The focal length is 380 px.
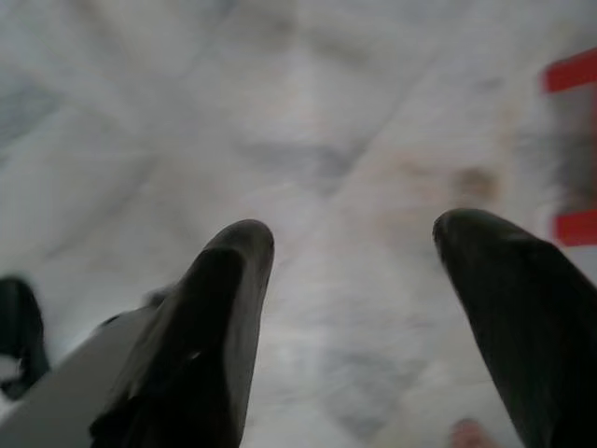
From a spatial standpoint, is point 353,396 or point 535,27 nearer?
point 353,396

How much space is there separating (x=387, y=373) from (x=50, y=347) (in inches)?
22.16

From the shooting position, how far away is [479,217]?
3.55 inches

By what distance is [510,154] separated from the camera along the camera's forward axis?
2.767 feet

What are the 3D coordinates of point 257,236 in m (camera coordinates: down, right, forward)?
(0.004, -0.010, 0.088)

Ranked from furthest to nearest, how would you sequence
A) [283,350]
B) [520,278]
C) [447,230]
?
[283,350] → [447,230] → [520,278]

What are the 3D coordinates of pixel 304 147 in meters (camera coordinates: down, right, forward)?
(-0.124, 0.007, 0.637)

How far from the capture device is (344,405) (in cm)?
65.0

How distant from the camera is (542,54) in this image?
2.826 feet

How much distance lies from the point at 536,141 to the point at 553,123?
0.06 meters

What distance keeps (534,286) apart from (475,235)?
0.075 ft

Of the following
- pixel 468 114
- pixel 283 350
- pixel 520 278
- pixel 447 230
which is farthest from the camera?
pixel 468 114

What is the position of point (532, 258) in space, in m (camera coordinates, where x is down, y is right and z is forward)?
(0.007, 0.042, 0.067)

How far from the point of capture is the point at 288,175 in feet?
2.08

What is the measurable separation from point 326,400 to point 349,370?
0.07 m

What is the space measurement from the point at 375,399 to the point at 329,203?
1.165 feet

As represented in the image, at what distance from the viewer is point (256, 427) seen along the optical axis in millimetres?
630

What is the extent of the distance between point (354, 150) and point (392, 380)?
41.2 cm

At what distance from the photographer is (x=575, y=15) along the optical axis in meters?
0.87

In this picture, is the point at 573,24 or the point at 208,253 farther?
the point at 573,24

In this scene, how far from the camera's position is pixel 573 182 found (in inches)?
34.13

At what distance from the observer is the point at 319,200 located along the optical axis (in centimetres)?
64.1

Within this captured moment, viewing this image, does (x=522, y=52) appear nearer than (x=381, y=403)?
No
